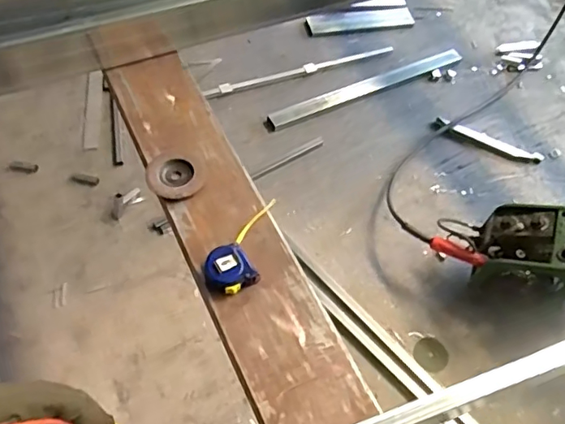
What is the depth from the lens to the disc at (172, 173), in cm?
86.9
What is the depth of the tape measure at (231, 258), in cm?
78.9
